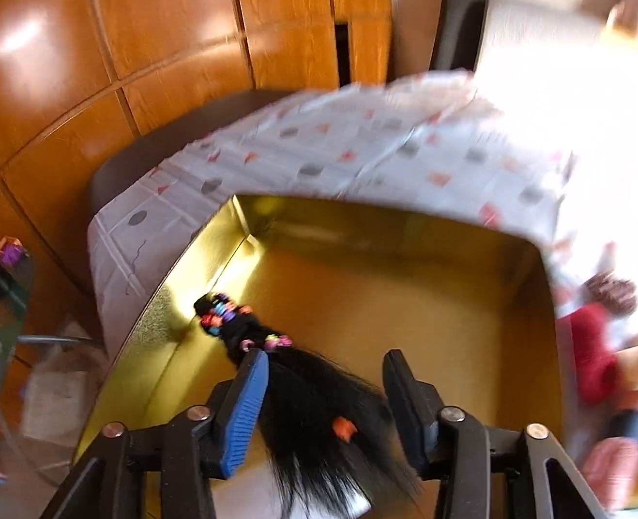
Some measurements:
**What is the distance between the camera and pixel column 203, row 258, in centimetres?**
24.4 centimetres

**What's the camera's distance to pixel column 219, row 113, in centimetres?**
61.8 centimetres

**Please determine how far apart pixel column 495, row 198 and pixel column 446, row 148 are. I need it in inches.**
4.9 inches

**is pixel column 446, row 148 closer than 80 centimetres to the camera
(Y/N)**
Y

